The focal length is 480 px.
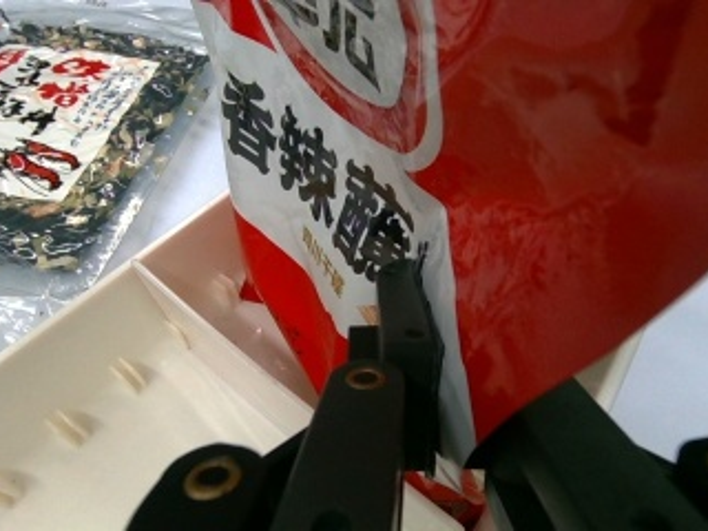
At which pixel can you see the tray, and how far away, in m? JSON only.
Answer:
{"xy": [29, 432], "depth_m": 0.163}

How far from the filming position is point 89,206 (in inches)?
9.21

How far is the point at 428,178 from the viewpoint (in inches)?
2.73

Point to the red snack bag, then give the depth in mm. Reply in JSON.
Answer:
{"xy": [529, 180], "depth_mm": 52}

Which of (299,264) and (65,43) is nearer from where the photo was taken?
(299,264)

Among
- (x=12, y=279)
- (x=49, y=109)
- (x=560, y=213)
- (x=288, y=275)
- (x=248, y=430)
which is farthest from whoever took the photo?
(x=49, y=109)

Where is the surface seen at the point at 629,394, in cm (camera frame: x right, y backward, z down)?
(11.9, -20.0, 5.6)

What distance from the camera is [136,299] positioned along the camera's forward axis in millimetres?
174

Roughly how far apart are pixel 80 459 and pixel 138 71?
0.735 feet

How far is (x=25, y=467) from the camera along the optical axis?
16.6 cm

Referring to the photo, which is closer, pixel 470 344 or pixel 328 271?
pixel 470 344

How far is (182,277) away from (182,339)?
0.026 m

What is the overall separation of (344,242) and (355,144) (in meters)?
0.023

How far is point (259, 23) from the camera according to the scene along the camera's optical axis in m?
0.101

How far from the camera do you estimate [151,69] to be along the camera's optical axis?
29.7 cm

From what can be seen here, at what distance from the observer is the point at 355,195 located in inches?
3.75

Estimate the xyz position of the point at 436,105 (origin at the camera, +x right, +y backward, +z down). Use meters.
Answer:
(0.011, -0.063, -0.021)

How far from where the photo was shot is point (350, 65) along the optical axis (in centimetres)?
7.9

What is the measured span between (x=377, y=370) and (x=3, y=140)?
270mm
